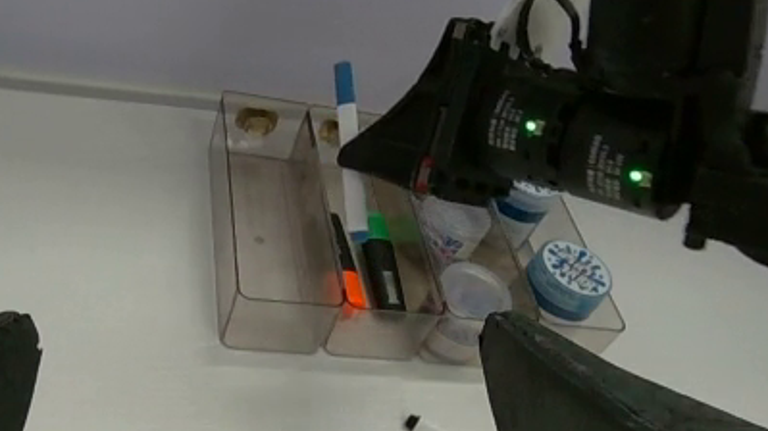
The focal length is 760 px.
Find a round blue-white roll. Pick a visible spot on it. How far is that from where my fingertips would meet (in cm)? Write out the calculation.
Where the fingertips would meet: at (256, 325), depth ~ 14.9 cm
Round blue-white roll: at (570, 279), depth ~ 59.0 cm
Ahead = object depth - fingertip depth = 59.0 - 14.9 = 44.1 cm
Right of the fingertips ~ 22.9 cm
Down from the fingertips ~ 1.2 cm
Straight-line distance = sqrt(ahead**2 + right**2 + down**2) = sqrt(44.1**2 + 22.9**2 + 1.2**2) = 49.7 cm
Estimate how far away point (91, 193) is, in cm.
61.6
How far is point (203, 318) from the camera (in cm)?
56.0
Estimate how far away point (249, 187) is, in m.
0.673
